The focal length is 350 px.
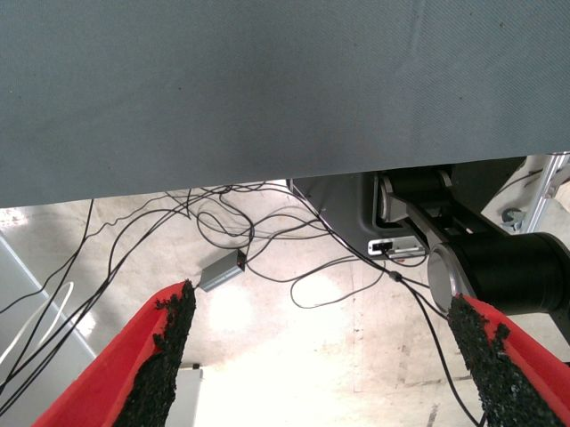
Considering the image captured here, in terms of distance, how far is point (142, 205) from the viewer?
1.261 metres

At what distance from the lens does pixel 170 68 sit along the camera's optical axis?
18.0cm

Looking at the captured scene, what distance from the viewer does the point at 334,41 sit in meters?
0.177

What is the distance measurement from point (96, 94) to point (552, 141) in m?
0.275

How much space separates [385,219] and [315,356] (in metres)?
1.309

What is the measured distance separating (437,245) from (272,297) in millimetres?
1184

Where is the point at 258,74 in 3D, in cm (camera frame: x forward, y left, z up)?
(18.4, 1.7, 7.6)

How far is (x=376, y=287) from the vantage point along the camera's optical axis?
5.375 feet

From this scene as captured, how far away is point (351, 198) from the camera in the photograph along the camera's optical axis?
0.921 meters

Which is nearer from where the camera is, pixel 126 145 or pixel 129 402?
pixel 129 402

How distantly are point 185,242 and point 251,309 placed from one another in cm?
50.5

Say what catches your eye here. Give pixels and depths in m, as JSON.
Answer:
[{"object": "small grey box", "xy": [222, 270], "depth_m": 1.439}]

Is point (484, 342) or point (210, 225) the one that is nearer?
point (484, 342)

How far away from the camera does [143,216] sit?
129.6 centimetres

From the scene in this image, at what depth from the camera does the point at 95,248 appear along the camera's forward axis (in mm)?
1374

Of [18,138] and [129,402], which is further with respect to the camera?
[18,138]

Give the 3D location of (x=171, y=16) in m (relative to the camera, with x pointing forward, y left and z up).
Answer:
(0.166, 0.058, 0.097)

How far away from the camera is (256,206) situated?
1330 millimetres
